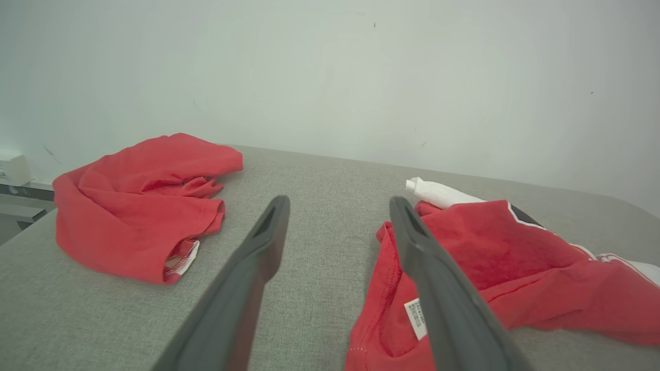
Guess how far the point at (x=128, y=282) is from the lens. A rough figure will do.
=> ~8 inches.
how far away is the point at (x=606, y=192) from the camera in this shot
A rough figure will do.
=> ~28 inches.
Say how far the point at (x=128, y=282) is from the point at (x=106, y=32). A rough figure will do.
=> ~24 inches.
